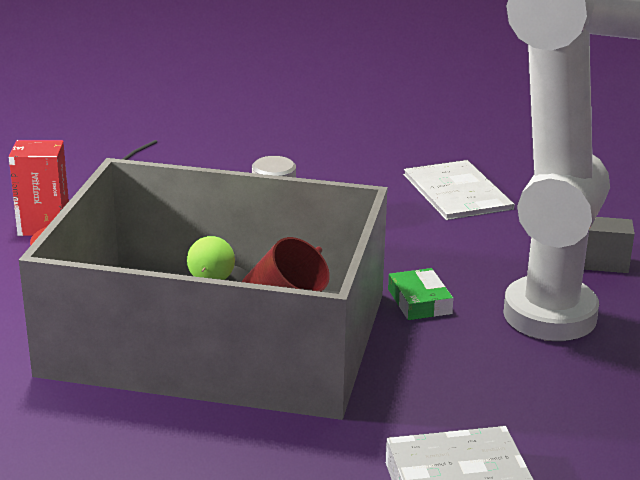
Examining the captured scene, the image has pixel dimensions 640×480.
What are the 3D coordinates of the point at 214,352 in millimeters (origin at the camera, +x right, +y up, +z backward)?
(-127, -135, -1490)

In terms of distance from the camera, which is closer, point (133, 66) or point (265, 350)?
point (265, 350)

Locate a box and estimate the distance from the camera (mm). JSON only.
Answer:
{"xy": [420, 294], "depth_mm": 1706}

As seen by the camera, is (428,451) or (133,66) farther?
(133,66)

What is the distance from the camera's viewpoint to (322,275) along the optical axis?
161.4 cm

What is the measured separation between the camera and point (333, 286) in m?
1.754

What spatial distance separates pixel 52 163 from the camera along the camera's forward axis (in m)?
1.836

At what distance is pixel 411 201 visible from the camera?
6.616 feet

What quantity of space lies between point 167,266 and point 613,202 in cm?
74.4

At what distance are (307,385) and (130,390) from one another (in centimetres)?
23.0

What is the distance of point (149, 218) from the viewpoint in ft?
5.787

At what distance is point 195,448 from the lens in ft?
4.742

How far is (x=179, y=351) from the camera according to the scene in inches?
59.06

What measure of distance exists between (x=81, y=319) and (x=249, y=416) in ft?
0.775

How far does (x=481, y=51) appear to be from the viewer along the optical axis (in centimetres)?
264.7

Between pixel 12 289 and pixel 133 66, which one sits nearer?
pixel 12 289

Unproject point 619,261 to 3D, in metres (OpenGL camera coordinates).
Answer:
(0.439, -0.031, -1.814)

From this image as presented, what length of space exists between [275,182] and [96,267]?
0.322 meters
